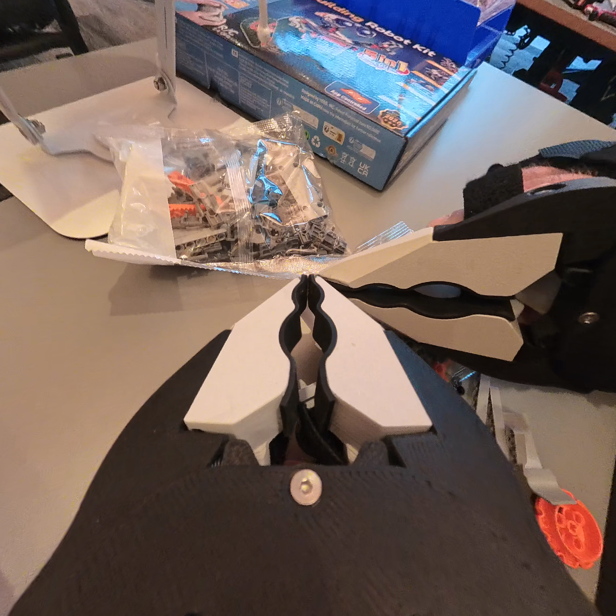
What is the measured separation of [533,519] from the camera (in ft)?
0.158

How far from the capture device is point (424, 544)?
42mm

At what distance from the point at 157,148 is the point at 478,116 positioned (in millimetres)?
468

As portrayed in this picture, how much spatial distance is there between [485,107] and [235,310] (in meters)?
0.525

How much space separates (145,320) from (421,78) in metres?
0.382

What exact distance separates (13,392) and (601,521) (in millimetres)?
392

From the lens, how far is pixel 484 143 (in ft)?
1.217

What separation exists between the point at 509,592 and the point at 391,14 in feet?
1.770

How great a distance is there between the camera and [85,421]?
0.513ft

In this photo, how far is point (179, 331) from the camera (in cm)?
18.9

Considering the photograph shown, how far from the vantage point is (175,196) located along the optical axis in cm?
20.5

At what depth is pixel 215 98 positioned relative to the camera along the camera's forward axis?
0.314 metres

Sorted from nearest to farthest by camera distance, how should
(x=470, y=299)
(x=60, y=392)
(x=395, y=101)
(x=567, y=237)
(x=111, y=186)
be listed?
(x=567, y=237) < (x=470, y=299) < (x=60, y=392) < (x=111, y=186) < (x=395, y=101)

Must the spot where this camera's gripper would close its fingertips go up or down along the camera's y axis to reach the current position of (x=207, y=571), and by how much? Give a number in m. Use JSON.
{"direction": "down", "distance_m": 0.056}

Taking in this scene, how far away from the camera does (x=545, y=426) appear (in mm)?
200

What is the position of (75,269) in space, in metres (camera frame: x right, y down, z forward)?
(-0.177, -0.030, 0.197)

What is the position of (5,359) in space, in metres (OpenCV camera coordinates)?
(-0.191, 0.033, 0.164)

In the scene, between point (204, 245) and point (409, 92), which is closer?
point (204, 245)

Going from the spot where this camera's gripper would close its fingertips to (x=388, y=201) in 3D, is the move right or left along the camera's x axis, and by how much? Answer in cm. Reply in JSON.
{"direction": "right", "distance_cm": 8.8}

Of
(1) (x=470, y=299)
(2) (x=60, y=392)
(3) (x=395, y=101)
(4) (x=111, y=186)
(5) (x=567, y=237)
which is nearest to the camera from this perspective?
(5) (x=567, y=237)

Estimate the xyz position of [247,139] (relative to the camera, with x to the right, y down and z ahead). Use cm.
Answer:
(-6.1, -17.0, 26.1)

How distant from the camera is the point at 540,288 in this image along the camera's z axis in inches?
4.48

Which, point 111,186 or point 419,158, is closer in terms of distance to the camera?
point 111,186

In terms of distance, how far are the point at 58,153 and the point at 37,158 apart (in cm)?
1.8

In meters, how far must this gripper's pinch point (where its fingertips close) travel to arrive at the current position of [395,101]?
0.240

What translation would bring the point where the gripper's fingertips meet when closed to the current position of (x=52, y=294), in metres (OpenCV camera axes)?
(-0.184, 0.006, 0.034)

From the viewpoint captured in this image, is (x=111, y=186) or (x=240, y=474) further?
(x=111, y=186)
